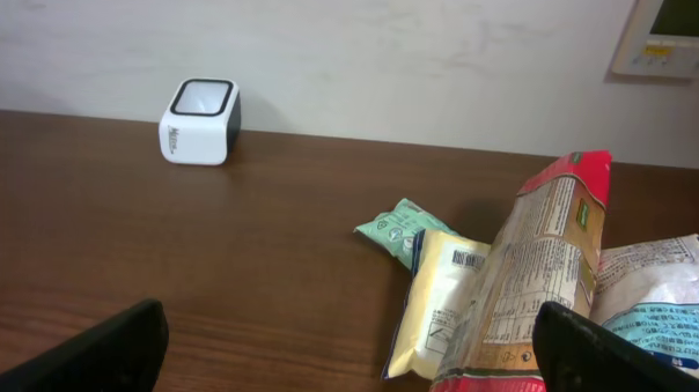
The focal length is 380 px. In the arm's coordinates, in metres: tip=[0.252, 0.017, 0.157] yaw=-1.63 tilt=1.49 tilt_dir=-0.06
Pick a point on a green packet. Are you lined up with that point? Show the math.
Green packet: pixel (396, 224)
Spot straight below the gripper: below the image
Gap right in the image: about 0.052 m
Gap up in the image: about 0.234 m
Image right, in the arm's axes = (cos(yaw), sin(yaw)) = (cos(-1.63), sin(-1.63)) = (-0.059, -0.998)
Image up, in the arm's axes = (-sin(yaw), cos(yaw)) = (0.998, -0.059)
Move = gap right * image right + gap up * image up = 0.052 * (-0.059, -0.998) + 0.234 * (0.998, -0.059) = (0.230, -0.066) m
Target = tip + move = (0.252, 0.017) + (0.230, -0.066) = (0.482, -0.049) m
Distance to move = sqrt(0.230^2 + (-0.066)^2) = 0.239 m
Lined up (within 0.02 m)? 0.239 >= 0.02, so no
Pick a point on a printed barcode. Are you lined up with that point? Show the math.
Printed barcode: pixel (469, 259)
Spot straight below the gripper: below the image
Gap right in the image: about 0.103 m
Gap up in the image: about 0.168 m
Image right, in the arm's axes = (cos(yaw), sin(yaw)) = (cos(-1.63), sin(-1.63)) = (-0.059, -0.998)
Image up, in the arm's axes = (-sin(yaw), cos(yaw)) = (0.998, -0.059)
Move = gap right * image right + gap up * image up = 0.103 * (-0.059, -0.998) + 0.168 * (0.998, -0.059) = (0.162, -0.113) m
Target = tip + move = (0.252, 0.017) + (0.162, -0.113) = (0.414, -0.096) m
Distance to move = sqrt(0.162^2 + (-0.113)^2) = 0.198 m
Lined up (within 0.02 m)? 0.198 >= 0.02, so no
